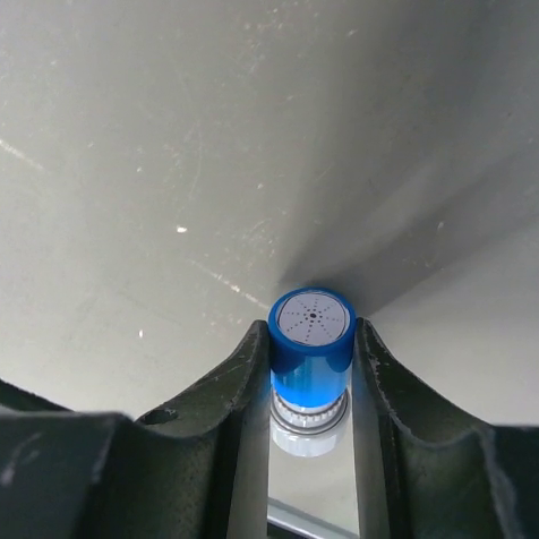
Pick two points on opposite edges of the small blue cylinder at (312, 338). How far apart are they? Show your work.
Physical size ≈ 3.8 cm
Opposite edges: (312, 288), (312, 407)
Apparent size = 407 − 288 = 119 px
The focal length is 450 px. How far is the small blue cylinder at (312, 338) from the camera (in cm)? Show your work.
Distance from the camera = focal length × physical size / apparent size = 450 × 3.8 / 119 = 14.4 cm
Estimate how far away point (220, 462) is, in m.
0.05
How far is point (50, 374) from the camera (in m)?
0.24
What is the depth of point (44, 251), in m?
0.16
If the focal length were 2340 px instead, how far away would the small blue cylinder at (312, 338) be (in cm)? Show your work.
Distance from the camera = focal length × physical size / apparent size = 2340 × 3.8 / 119 = 74.7 cm
